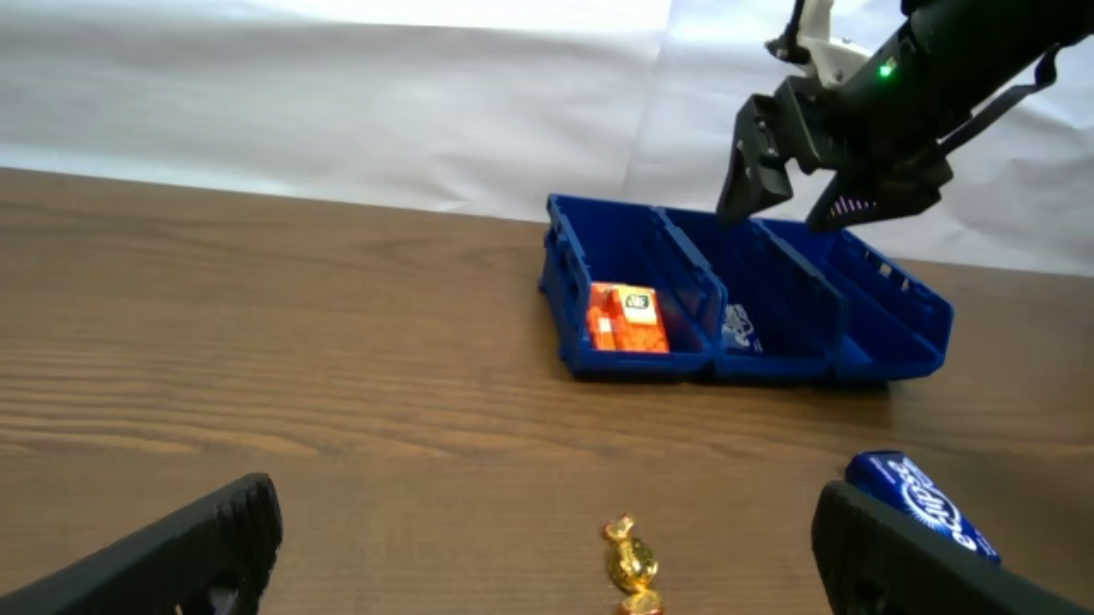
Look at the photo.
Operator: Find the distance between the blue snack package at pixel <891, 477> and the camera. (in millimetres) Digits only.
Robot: 329
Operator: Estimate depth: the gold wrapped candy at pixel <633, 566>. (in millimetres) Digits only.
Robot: 269
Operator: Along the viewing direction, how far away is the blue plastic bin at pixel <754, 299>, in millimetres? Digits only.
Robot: 485
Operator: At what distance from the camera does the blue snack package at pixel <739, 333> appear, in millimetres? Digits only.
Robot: 458
